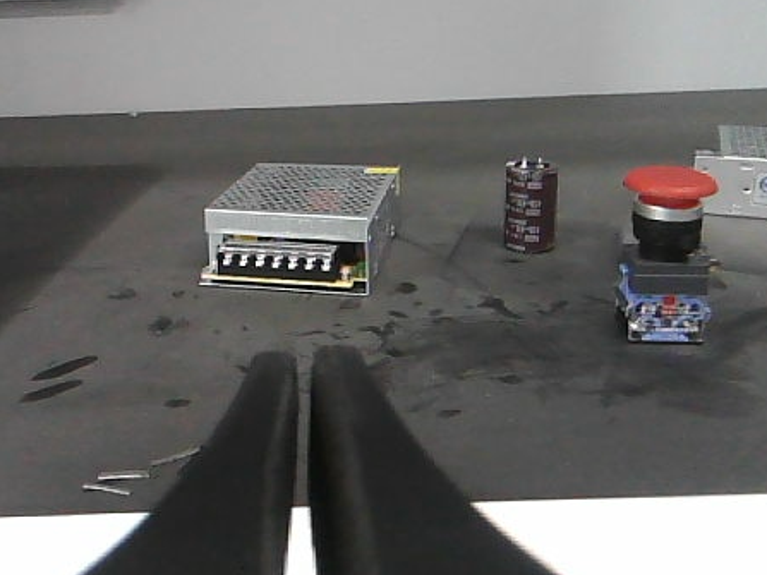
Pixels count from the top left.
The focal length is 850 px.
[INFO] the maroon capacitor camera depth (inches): 19.8
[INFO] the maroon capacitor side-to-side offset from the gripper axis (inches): 5.5 right
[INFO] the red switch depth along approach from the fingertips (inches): 9.7
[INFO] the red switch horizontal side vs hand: right
